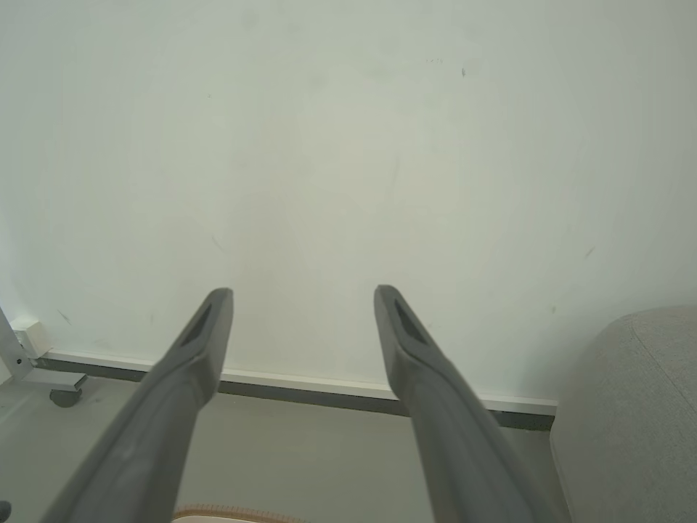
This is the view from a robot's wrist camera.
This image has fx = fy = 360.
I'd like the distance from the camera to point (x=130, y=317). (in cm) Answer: Maybe 71.9 cm.
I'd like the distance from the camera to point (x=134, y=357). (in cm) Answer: Maybe 77.4 cm.
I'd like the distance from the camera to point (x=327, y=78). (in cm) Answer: Maybe 46.5 cm.
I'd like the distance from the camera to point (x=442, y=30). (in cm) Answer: Maybe 42.3 cm.
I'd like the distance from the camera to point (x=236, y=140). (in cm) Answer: Maybe 51.9 cm.
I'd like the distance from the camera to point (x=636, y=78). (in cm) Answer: Maybe 41.6 cm.
